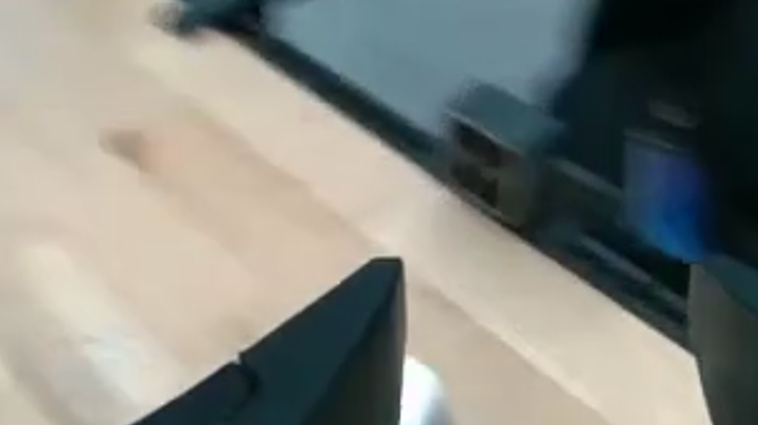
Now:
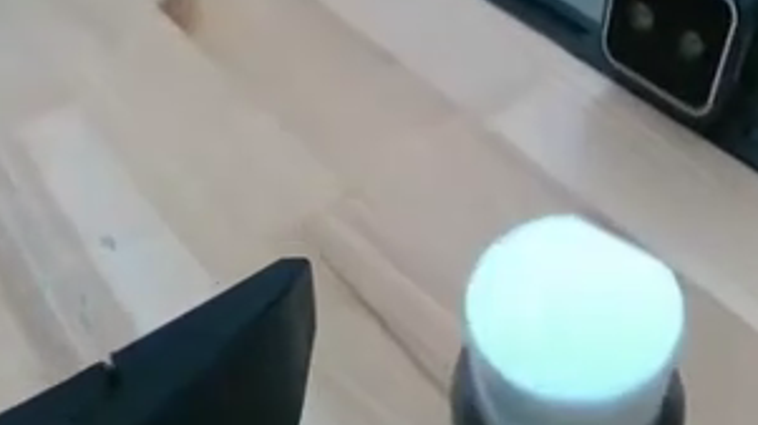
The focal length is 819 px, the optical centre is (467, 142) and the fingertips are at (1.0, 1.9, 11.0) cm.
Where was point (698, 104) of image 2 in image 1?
[509, 213]
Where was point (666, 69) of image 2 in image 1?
[486, 189]
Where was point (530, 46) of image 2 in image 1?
[396, 166]
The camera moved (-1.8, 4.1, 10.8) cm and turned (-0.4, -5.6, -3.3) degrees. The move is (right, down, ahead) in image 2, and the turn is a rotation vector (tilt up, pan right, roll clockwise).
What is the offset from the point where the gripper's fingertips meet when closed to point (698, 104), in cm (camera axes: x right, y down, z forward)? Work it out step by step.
In image 1: (509, 213)
Lens distortion: small
Corrected for the turn = (509, 213) rotated by (0.4, 5.6, 3.3) degrees = (586, 213)
Disparity in x = 586 − 698 = -112 px
Pixels from centre = 586 − 467 = 119 px
Depth = (focal length × move right − pixels from centre × move ahead) / disparity = (819 × (-1.8) − 119 × 10.8) / (-112) = (-1474.2 − 1285.2) / (-112) = -2759.4 / (-112) = 24.6 cm
Right of the camera = (x − centre x) × depth / focal length = (698 − 467) × 24.6 / 819 = 6.9 cm
Down from the camera = (y − centre y) × depth / focal length = (104 − 142) × 24.6 / 819 = -1.1 cm
Offset = (right, down, depth) − fingertips = (6.9, -1.1, 24.6) − (1.0, 1.9, 11.0) = (5.9, -3.0, 13.6) cm
Between the fingers? no
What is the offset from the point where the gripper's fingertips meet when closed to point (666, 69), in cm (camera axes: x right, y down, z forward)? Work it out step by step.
In image 1: (486, 189)
Lens distortion: small
Corrected for the turn = (486, 189) rotated by (0.4, 5.6, 3.3) degrees = (564, 187)
Disparity in y = 187 − 69 = 118 px
Pixels from centre = 187 − 142 = 45 px
Depth = (focal length × move down − pixels from centre × move ahead) / disparity = (819 × 4.1 − 45 × 10.8) / 118 = (3357.9 − 486) / 118 = 2871.9 / 118 = 24.3 cm
Right of the camera = (x − centre x) × depth / focal length = (666 − 467) × 24.3 / 819 = 5.9 cm
Down from the camera = (y − centre y) × depth / focal length = (69 − 142) × 24.3 / 819 = -2.2 cm
Offset = (right, down, depth) − fingertips = (5.9, -2.2, 24.3) − (1.0, 1.9, 11.0) = (4.9, -4.1, 13.3) cm
Between the fingers? no
